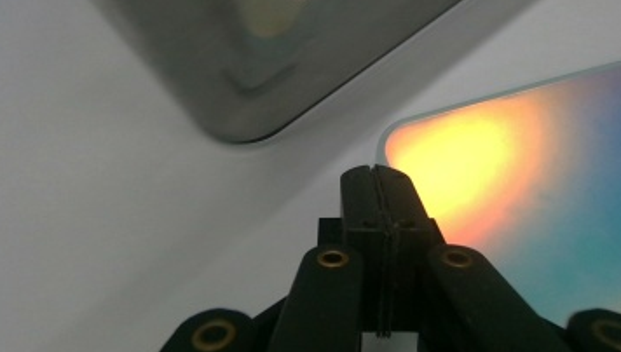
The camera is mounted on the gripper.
Seen from the camera, the phone at (576, 203) lies at a depth of 10.7 centimeters.
Between the point at (18, 44) and the point at (372, 128), the one that comes first in depth is the point at (372, 128).
Of the point at (170, 154) and the point at (135, 349), the one with the larger depth is the point at (170, 154).
In this image, the depth of the point at (424, 147) is roughly 11.1 centimeters.
Of the pair the point at (37, 84) and the point at (461, 157), the one farther out is the point at (37, 84).
Between the point at (170, 154) and the phone at (576, 203), the distance is 12.9 centimeters.
